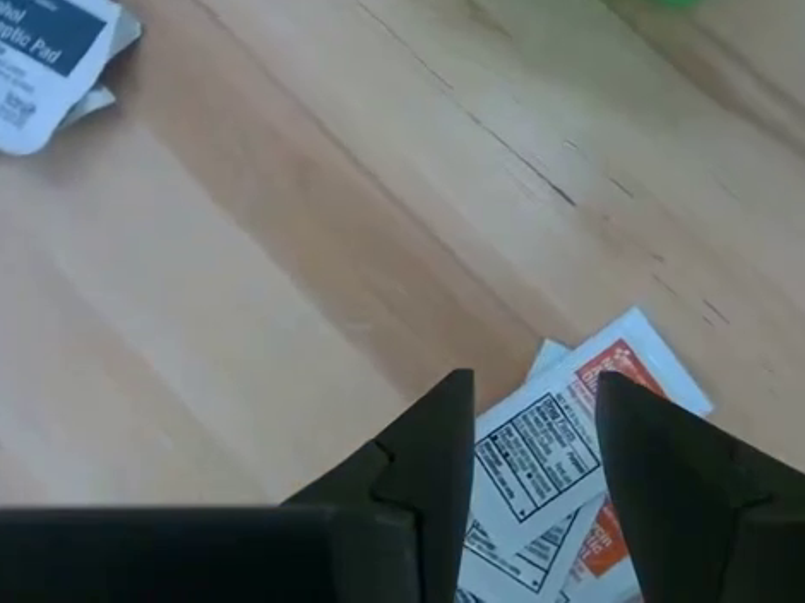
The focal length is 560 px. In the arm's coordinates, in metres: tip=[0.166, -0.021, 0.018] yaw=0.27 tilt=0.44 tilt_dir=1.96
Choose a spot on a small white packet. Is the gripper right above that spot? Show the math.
Small white packet: at (538, 454)
Where the gripper would land: (532, 376)
Gap right in the picture ≈ 0.001 m
Gap up in the picture ≈ -0.019 m
Picture right, in the arm's axes = (cos(yaw), sin(yaw)) = (cos(0.27), sin(0.27)) = (0.964, 0.267)
Picture up, in the arm's axes = (-sin(yaw), cos(yaw)) = (-0.267, 0.964)
Move = gap right × picture right + gap up × picture up = 0.001 × (0.964, 0.267) + (-0.019) × (-0.267, 0.964) = (0.006, -0.018) m
Target = tip + move = (0.166, -0.021) + (0.006, -0.018) = (0.172, -0.039) m
Length of the move = √(0.006² + (-0.018)²) = 0.019 m
Lined up (within 0.02 m)? 0.019 < 0.02, so yes
